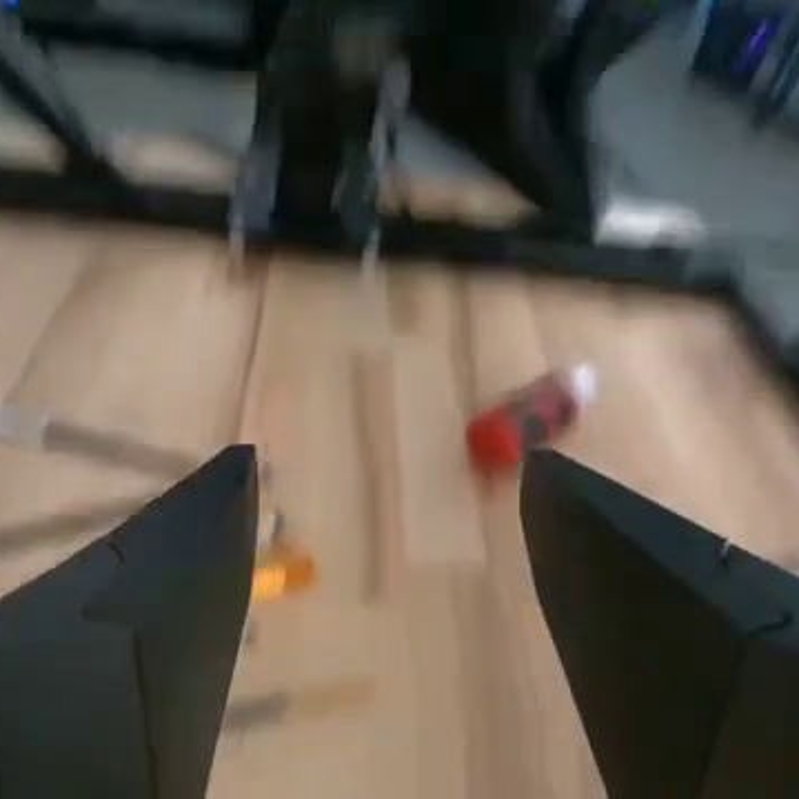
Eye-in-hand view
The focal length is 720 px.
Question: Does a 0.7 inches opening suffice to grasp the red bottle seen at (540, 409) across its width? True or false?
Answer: false

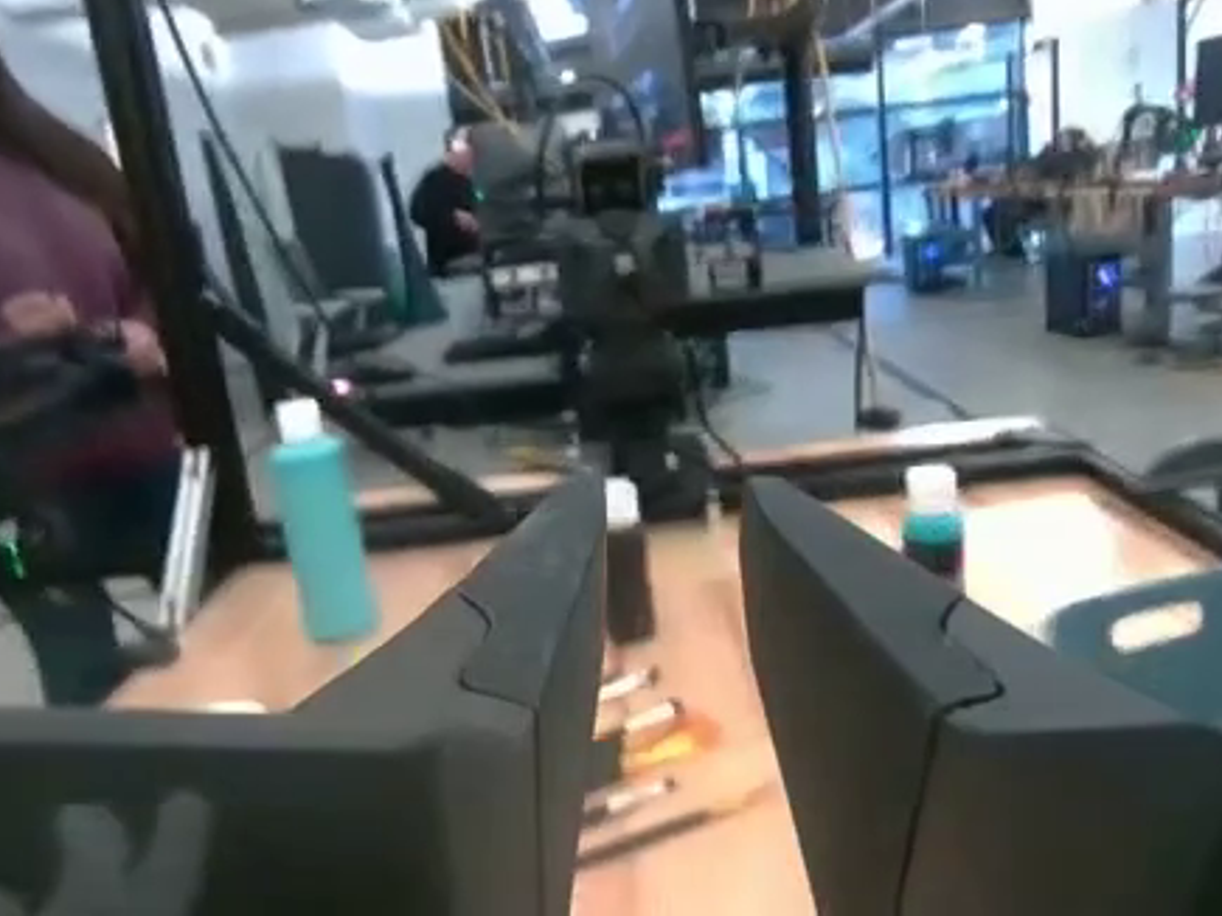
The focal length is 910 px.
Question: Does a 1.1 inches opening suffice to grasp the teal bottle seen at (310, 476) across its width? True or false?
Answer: false

